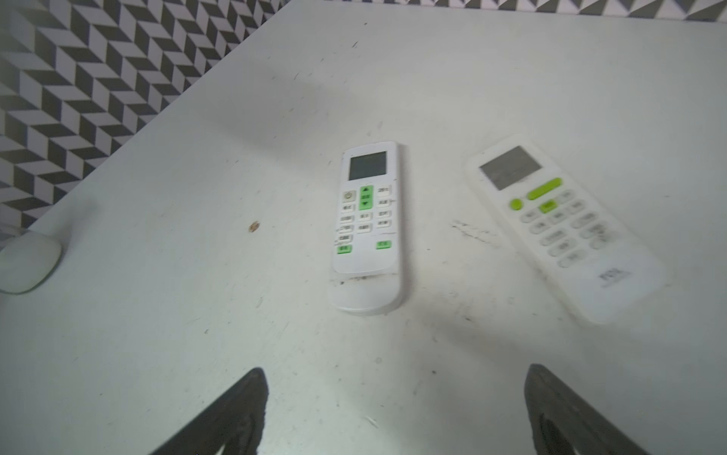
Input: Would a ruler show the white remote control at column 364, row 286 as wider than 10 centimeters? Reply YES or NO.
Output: NO.
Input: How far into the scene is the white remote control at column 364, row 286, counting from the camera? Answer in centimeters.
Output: 17.8 centimeters.
